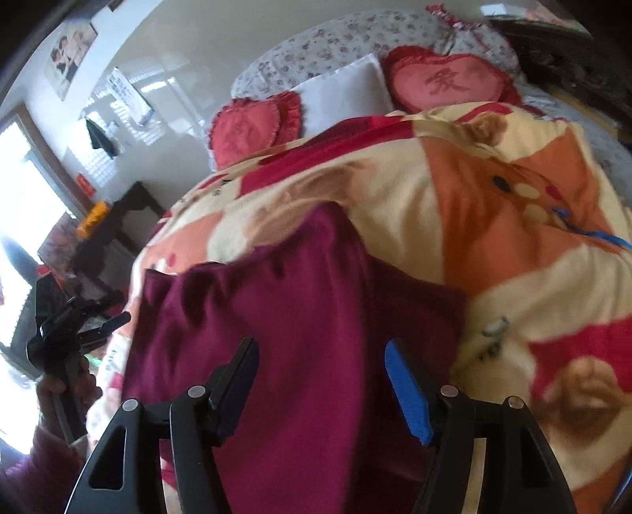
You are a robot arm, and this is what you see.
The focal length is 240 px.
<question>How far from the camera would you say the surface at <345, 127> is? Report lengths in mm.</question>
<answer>Approx. 399 mm.</answer>
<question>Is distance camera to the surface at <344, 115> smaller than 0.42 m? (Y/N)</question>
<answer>N.</answer>
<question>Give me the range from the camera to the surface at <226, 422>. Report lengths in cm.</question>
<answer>Approx. 6.8 cm.</answer>
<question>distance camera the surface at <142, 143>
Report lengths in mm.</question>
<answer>Approx. 1142 mm.</answer>
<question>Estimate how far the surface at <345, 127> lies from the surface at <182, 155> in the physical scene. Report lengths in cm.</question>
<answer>Approx. 134.6 cm.</answer>
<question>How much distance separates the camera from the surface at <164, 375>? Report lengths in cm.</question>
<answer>Approx. 24.7 cm.</answer>
